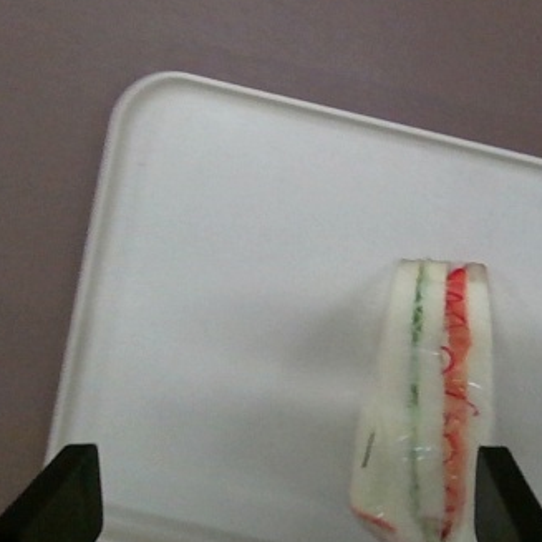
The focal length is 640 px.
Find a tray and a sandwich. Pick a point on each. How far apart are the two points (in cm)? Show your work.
Tray: at (219, 256), depth ≈ 35.4 cm
Sandwich: at (428, 405), depth ≈ 32.7 cm
Difference in the image plane ≈ 13.5 cm
Depth difference = 35.4 - 32.7 = 2.7 cm
Total distance = sqrt(difference in the image plane^2 + depth difference^2) = sqrt(13.5^2 + 2.7^2) = 13.8 cm
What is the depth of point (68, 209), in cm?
35.4
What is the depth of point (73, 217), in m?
0.355
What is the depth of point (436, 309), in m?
0.340
